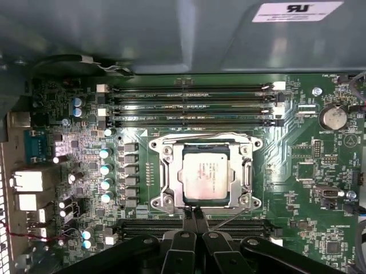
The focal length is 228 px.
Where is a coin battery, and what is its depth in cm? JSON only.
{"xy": [333, 118], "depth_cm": 19.6}
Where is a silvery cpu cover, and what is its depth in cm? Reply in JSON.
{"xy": [174, 177], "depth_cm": 20.4}
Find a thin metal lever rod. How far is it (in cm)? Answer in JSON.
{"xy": [226, 221], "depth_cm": 20.4}
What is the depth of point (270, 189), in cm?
21.0
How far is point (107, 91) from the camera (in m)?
0.191
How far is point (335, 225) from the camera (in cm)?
21.1
